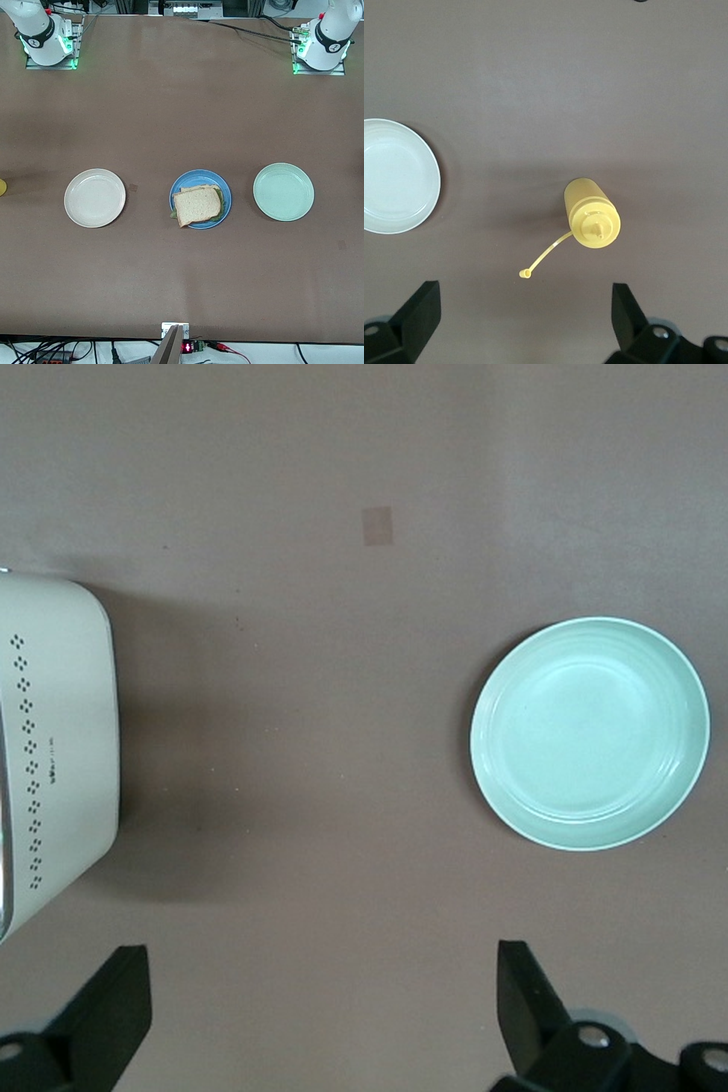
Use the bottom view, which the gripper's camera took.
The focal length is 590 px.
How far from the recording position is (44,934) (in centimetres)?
54.9

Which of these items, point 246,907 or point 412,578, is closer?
point 412,578

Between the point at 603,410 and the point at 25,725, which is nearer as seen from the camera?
the point at 25,725

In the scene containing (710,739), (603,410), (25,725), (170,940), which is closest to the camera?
(25,725)

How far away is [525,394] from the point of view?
46.2 centimetres

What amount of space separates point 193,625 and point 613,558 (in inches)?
13.91

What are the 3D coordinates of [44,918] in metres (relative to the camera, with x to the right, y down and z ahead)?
(-0.300, 0.179, 0.546)

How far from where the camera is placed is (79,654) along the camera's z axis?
0.426m

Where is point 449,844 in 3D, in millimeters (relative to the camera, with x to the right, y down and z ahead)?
(77, 104, 527)

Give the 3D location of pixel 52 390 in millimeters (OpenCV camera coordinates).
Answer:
(-247, -267, 465)

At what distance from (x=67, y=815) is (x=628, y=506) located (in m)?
0.493

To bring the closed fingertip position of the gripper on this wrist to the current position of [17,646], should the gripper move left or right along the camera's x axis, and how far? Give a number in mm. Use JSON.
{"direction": "left", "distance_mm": 199}

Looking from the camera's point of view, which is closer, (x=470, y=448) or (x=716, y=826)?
(x=470, y=448)

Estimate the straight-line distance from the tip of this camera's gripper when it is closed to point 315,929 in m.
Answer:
0.401

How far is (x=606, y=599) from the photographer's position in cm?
48.9

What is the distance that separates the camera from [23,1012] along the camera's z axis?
564 millimetres

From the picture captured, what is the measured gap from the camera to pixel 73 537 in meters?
0.485

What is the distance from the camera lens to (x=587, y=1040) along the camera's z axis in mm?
102

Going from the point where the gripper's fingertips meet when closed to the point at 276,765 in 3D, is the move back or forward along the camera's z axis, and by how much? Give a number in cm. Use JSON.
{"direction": "forward", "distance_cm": 35.3}

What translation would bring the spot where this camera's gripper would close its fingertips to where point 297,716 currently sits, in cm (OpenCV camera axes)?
(-4.7, -7.4, 34.5)

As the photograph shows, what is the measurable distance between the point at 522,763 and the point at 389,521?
23.2 centimetres

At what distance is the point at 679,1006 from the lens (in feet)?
1.814

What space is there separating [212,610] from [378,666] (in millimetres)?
148

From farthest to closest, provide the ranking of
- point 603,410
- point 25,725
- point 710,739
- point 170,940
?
point 170,940, point 710,739, point 603,410, point 25,725

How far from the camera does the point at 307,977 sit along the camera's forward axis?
55.3cm

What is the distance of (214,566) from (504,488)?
0.803 feet

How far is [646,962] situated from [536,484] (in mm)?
441
